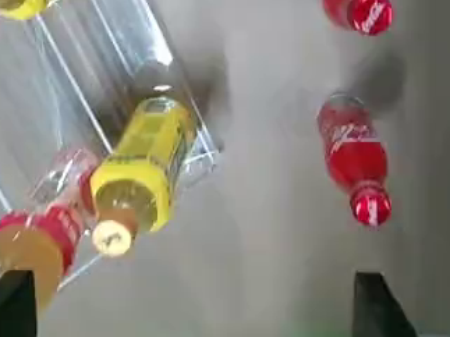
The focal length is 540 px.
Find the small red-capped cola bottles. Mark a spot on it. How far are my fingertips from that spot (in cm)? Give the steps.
Where the fingertips would meet: at (198, 280), depth ≈ 15.6 cm
Small red-capped cola bottles: at (353, 148), depth ≈ 45.3 cm
Ahead = object depth - fingertip depth = 45.3 - 15.6 = 29.7 cm
Right of the fingertips ≈ 11.4 cm
Down from the fingertips ≈ -1.5 cm
Total distance = √(ahead² + right² + down²) = √(29.7² + 11.4² + (-1.5)²) = 31.8 cm
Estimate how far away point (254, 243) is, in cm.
63.2
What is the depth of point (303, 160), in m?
0.590
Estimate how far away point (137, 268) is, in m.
0.659
